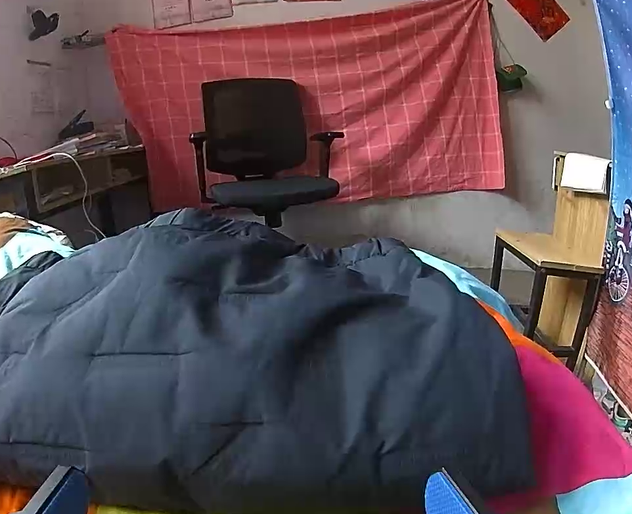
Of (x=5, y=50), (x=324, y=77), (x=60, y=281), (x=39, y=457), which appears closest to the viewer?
(x=39, y=457)

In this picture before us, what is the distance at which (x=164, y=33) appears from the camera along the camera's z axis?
1.721 meters

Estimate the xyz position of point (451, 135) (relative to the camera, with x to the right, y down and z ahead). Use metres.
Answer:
(0.708, -0.659, 1.968)

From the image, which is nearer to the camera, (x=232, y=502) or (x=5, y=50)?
(x=232, y=502)

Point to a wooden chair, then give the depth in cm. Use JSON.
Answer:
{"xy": [560, 252], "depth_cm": 105.6}

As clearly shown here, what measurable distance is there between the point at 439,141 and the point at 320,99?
24.72 inches

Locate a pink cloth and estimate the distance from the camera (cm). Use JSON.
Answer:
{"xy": [573, 423], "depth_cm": 30.5}

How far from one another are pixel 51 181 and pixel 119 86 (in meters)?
0.983

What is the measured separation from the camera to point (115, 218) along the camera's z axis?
6.797 feet

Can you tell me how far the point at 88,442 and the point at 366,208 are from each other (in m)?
1.958

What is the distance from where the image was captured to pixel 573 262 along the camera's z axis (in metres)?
0.959

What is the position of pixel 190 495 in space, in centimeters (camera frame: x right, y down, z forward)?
(-7.2, 13.7, 19.8)

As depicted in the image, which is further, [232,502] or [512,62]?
[512,62]

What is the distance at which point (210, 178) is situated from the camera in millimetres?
1874

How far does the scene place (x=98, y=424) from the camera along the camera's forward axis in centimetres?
20.0

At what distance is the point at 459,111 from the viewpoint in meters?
1.933

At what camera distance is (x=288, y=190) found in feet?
4.891

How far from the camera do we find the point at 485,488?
0.650ft

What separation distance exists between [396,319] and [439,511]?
0.194 metres
